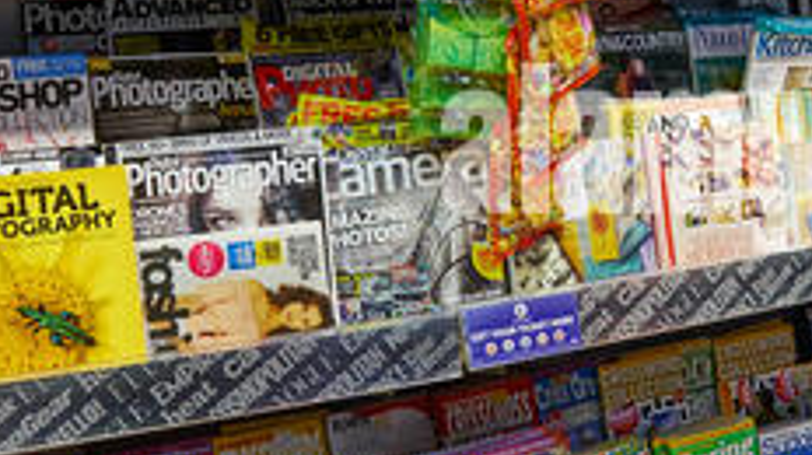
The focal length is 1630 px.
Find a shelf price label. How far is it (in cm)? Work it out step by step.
Location: (519, 330)
Edge pixels: (467, 341), (579, 320)
Size in the image = √((579 − 467)² + (341 − 320)²) = 114 px
Physical size ≈ 11.4 cm
Depth = focal length × physical size ÷ size in the image = 1630 × 11.4 ÷ 114 = 163.0 cm
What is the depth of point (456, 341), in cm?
158.2
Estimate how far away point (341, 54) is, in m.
1.81
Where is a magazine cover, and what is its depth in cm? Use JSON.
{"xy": [26, 274], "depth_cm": 147.1}
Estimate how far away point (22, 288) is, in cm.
146.9
